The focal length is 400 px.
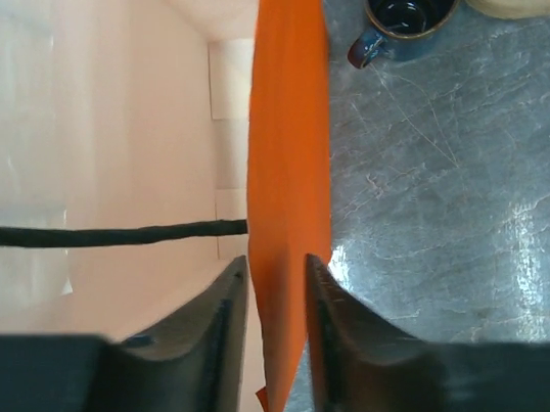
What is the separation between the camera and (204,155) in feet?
1.228

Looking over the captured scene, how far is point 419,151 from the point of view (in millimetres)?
350

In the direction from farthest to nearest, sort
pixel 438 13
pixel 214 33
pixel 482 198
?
pixel 214 33, pixel 482 198, pixel 438 13

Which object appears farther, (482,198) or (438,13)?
(482,198)

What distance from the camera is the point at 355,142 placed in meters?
0.362

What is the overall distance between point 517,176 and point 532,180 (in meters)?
0.012

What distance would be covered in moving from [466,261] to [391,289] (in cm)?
7.0

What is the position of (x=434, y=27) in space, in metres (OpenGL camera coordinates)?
(0.106, 0.119, -0.265)

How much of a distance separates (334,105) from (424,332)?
0.222 metres

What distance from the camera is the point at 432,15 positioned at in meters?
0.303

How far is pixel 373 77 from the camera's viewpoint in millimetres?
354

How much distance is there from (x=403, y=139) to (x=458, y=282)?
136 mm

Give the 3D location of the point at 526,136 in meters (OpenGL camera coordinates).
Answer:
(0.210, 0.058, -0.329)

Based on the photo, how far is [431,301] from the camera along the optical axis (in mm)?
357

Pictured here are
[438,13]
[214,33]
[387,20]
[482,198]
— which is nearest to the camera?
[438,13]

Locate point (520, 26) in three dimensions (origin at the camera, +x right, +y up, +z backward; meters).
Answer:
(0.201, 0.147, -0.324)

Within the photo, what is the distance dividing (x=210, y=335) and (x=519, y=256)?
0.342 m

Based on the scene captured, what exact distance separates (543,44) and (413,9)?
0.111 metres

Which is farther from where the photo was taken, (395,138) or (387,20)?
(395,138)

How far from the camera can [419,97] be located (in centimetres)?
34.6

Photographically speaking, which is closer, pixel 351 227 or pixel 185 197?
pixel 185 197

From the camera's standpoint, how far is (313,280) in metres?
0.118

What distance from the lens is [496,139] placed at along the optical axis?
335 millimetres
